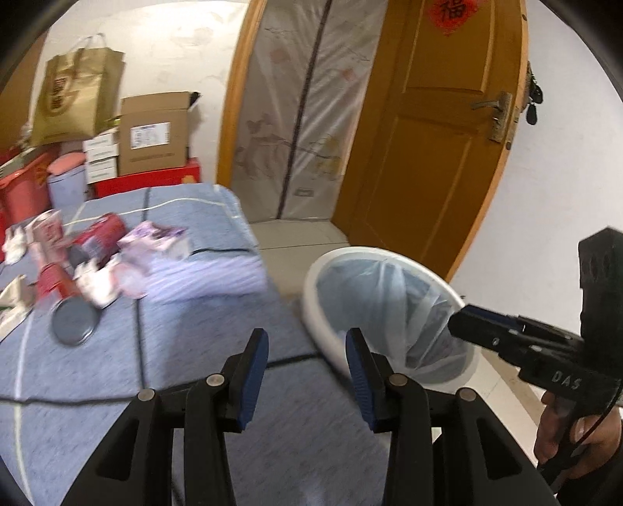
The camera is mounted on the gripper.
Taking depth into account, what's the distance between the surface at 268,144 and the surface at 287,174? Measure in cm.
Answer: Approx. 23.7 cm
Distance of the surface at 291,91 from the lens? Measure in cm.
Answer: Approx. 102.3 cm
Which is closer to the camera if you compare the surface at 268,144 and the surface at 287,174?
Answer: The surface at 268,144
What is the distance between the camera and the surface at 275,176? Measure in cm.
Answer: Approx. 133.3 cm
Tell me the distance from the viewpoint to the surface at 268,113. Measure in cm.
Answer: Approx. 105.8 cm
Can you estimate how far the surface at 312,285 is from the surface at 268,113? Measure in cm.
Answer: Approx. 119.0 cm
Say which is nearer to the lens: the surface at 312,285 or the surface at 347,188.
Answer: The surface at 312,285
Between the surface at 291,91 and the surface at 275,176, what's the distance? Measure in cm.
Answer: Approx. 52.3 cm
